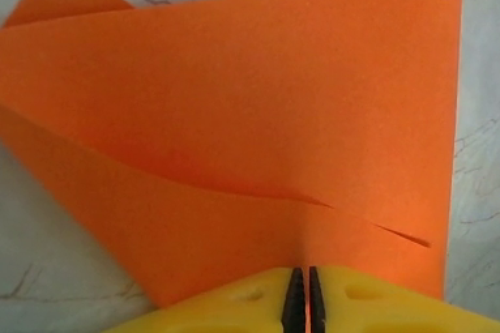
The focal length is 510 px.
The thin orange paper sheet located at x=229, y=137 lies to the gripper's left.
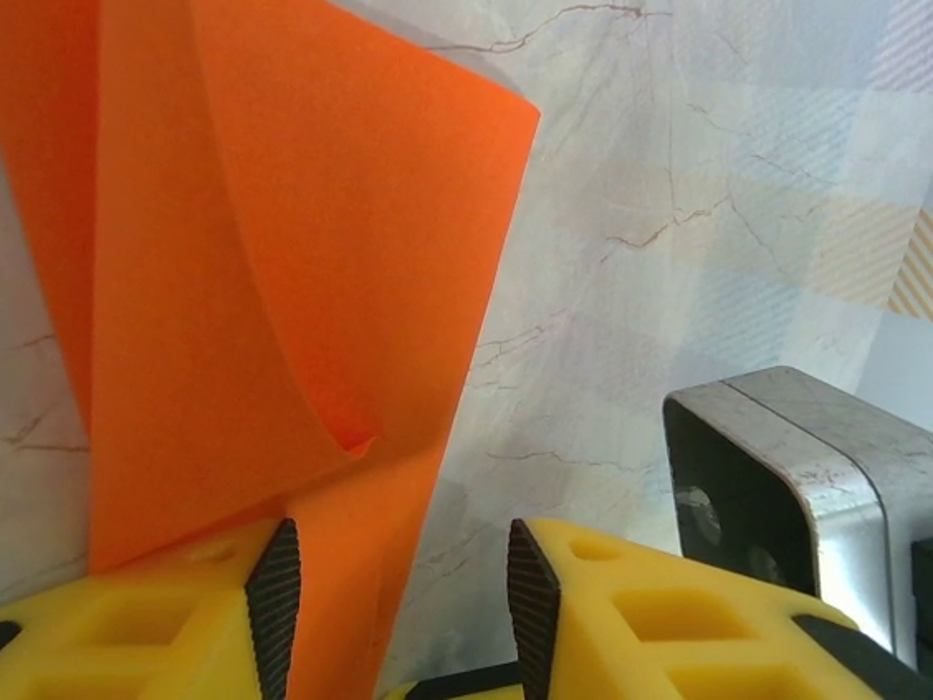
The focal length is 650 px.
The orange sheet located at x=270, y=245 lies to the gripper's left.
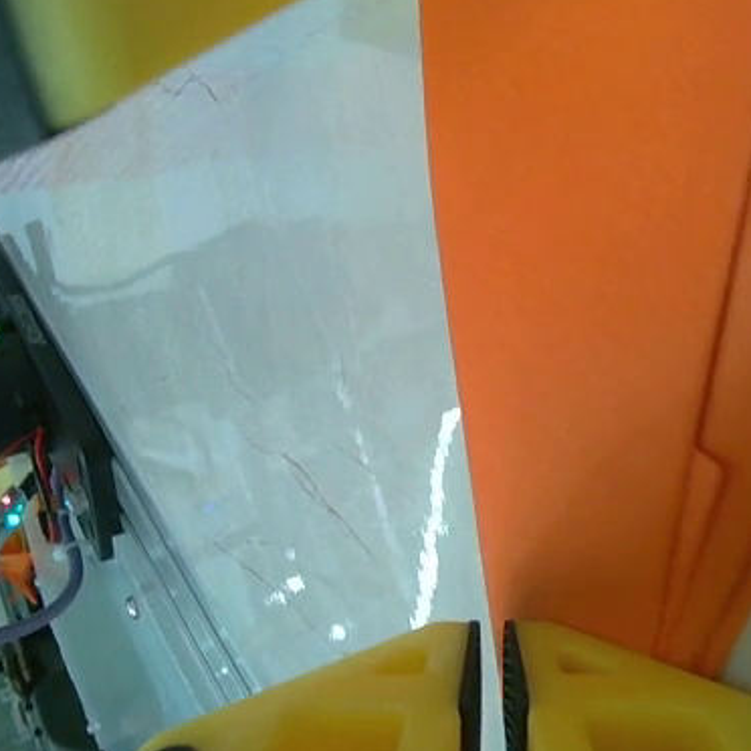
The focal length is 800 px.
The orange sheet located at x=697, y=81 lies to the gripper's right.
